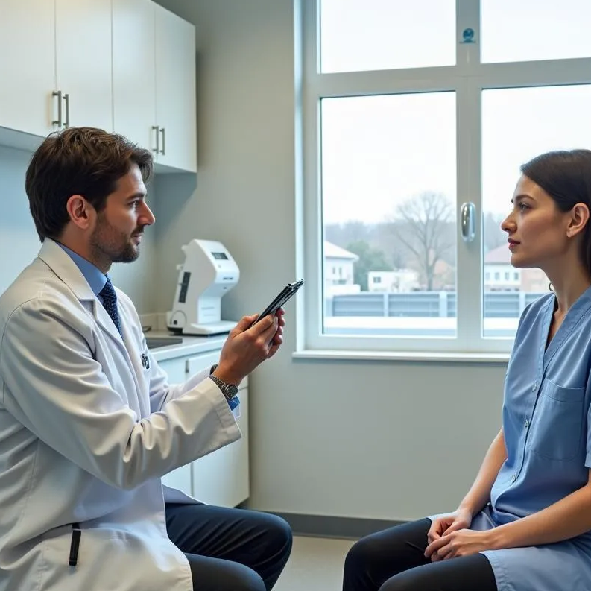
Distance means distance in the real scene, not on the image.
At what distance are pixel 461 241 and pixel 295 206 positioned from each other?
2.40 ft

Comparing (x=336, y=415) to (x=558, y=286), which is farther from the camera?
(x=336, y=415)

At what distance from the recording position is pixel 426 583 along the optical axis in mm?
1300

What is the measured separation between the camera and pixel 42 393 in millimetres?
1323

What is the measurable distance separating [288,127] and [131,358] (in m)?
2.05

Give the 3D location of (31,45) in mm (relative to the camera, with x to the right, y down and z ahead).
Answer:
(-778, -739, 2401)

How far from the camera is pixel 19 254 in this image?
2774 millimetres

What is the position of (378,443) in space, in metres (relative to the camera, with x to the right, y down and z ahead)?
(0.35, 0.62, 3.33)

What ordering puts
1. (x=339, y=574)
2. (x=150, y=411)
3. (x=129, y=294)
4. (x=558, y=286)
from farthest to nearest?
(x=129, y=294) → (x=339, y=574) → (x=150, y=411) → (x=558, y=286)

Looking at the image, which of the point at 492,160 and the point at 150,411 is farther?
the point at 492,160

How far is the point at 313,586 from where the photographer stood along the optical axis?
9.18 feet

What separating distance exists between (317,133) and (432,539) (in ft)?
7.73

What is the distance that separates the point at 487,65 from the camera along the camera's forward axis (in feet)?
10.9

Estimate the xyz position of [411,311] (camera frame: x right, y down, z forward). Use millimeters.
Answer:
(512, 69, 3487)

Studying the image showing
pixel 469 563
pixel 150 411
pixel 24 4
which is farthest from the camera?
pixel 24 4

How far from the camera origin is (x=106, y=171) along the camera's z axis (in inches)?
60.9

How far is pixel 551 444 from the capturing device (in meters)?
1.38

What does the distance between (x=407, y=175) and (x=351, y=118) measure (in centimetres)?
36

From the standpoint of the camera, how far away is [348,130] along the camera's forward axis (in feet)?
11.7

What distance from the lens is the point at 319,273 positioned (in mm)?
3594

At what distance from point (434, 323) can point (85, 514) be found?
230 centimetres

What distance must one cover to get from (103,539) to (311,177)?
243cm

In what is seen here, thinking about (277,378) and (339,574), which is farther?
(277,378)
